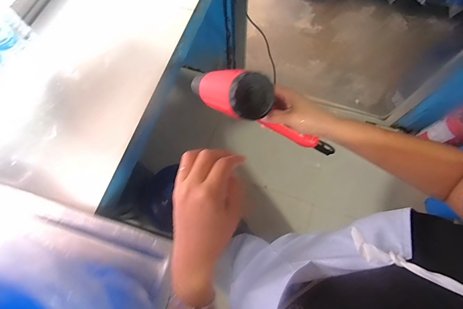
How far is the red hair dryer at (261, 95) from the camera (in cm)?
43.6
